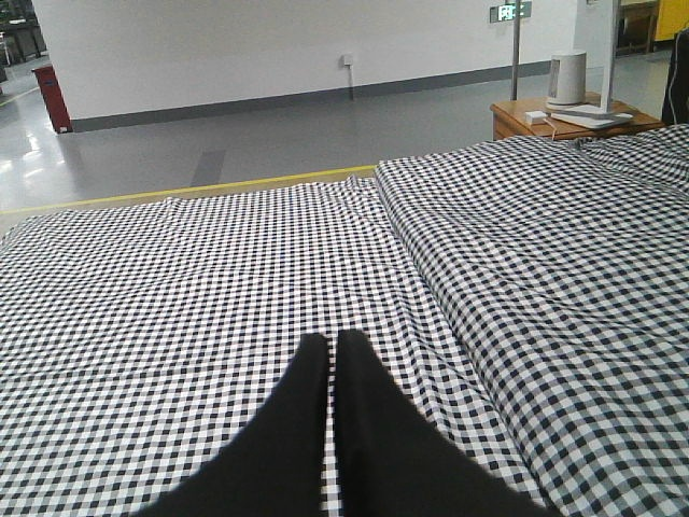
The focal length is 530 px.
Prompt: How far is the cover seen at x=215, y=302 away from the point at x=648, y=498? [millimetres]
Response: Approx. 716 millimetres

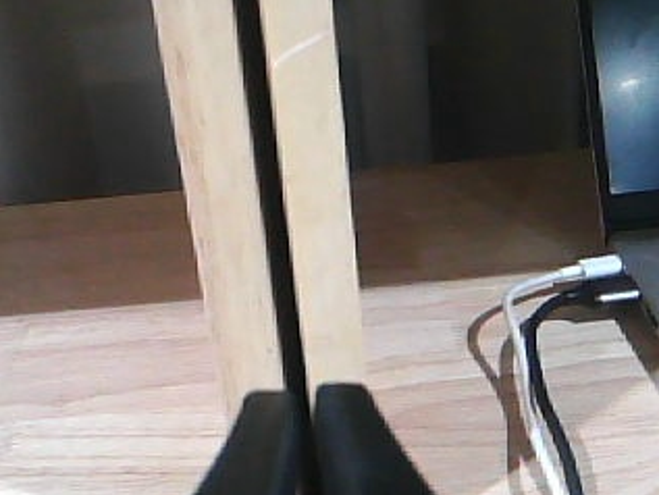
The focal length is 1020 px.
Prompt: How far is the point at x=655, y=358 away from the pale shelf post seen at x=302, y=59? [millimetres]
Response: Approx. 263 millimetres

